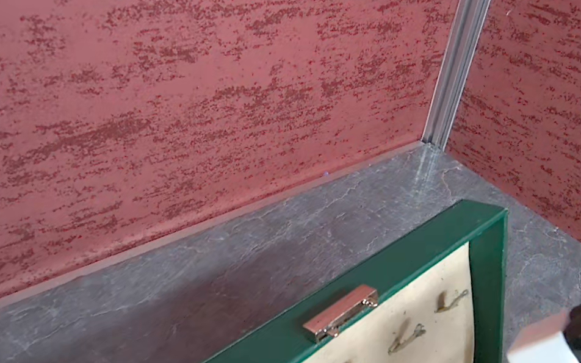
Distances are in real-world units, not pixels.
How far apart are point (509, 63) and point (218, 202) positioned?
473 millimetres

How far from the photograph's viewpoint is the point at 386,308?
7.45 inches

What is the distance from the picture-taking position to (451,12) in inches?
25.25

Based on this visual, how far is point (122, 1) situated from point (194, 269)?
243 millimetres

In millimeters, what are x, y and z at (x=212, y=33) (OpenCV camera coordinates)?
(-75, -134, 435)

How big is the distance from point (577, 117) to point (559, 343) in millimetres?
560

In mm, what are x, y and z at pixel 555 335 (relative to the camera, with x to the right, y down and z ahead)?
(81, 44, 115)

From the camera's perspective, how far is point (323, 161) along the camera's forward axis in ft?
2.07

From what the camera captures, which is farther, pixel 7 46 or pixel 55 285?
pixel 55 285

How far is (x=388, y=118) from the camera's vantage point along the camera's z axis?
67.5 cm

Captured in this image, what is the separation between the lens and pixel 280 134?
0.55 metres

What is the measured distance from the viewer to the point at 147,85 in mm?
422

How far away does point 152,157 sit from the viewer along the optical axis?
1.519 feet

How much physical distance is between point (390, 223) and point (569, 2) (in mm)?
356

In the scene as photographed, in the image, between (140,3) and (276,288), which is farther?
(276,288)

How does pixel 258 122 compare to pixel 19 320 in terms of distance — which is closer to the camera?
pixel 19 320

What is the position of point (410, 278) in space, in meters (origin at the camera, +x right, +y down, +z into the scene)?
(0.053, 0.040, 0.174)

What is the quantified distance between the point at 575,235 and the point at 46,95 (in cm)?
68.9

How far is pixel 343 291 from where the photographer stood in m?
0.17

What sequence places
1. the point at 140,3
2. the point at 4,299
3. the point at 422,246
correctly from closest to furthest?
the point at 422,246
the point at 140,3
the point at 4,299

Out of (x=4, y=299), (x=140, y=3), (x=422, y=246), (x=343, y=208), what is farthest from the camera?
(x=343, y=208)

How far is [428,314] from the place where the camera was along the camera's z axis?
21.2 cm

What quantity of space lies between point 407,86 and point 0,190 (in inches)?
21.42
